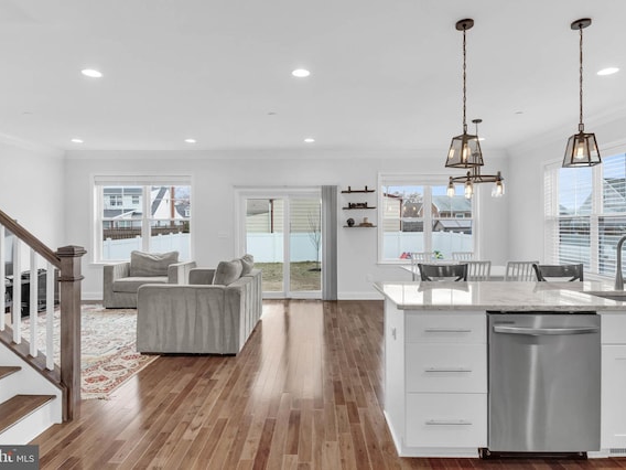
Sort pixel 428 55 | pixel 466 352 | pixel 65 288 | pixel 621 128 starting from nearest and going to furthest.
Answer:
pixel 466 352
pixel 65 288
pixel 428 55
pixel 621 128

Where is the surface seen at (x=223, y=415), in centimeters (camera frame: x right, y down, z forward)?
(-62, 125, 284)

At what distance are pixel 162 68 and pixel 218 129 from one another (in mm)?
2217

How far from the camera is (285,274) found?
300 inches

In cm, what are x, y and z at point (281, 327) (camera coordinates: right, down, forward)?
(-42, 122, 545)

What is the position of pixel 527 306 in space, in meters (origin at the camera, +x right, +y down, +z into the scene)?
(1.14, 0.38, 2.17)

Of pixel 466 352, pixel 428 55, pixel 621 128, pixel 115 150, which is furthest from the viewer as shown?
pixel 115 150

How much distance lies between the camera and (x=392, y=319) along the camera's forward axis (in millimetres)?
2538

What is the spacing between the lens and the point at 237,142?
22.0ft

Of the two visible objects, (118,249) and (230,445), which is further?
(118,249)

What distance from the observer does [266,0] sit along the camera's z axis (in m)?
2.52

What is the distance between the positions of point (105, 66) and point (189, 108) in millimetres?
1291

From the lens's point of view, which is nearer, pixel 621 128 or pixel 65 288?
pixel 65 288

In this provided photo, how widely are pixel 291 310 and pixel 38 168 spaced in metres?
4.77

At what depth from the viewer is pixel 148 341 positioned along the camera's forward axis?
4185mm

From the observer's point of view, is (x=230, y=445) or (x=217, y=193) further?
(x=217, y=193)

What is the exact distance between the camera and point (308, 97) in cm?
439

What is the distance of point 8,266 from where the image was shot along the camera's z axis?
5.99 m

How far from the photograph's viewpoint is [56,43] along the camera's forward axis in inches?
122

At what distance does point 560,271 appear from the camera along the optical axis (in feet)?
11.4

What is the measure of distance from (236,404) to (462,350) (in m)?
1.70

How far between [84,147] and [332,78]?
5.24 meters

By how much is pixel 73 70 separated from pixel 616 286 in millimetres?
4578
